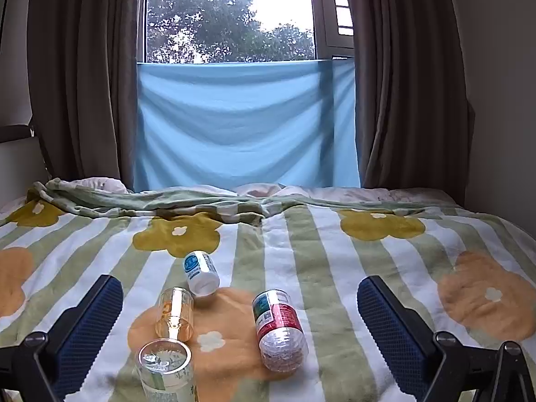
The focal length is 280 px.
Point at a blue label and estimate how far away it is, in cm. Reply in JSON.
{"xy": [201, 272], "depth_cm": 50.2}
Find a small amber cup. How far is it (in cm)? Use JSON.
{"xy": [176, 314], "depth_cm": 40.1}
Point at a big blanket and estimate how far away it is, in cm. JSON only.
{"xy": [328, 251], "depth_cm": 61.0}
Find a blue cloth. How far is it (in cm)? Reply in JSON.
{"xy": [247, 124], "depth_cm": 124.2}
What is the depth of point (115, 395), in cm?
27.8
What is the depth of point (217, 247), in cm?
67.8
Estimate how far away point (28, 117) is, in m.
1.071
